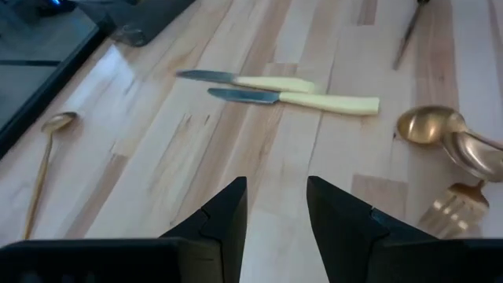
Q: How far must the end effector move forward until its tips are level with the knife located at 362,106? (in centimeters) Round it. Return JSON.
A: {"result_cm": 17}
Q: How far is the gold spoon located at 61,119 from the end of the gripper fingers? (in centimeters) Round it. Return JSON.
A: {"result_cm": 41}
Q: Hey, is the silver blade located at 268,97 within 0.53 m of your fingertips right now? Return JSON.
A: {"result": true}
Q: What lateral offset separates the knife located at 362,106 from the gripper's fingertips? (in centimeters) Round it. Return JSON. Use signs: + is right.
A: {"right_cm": 11}
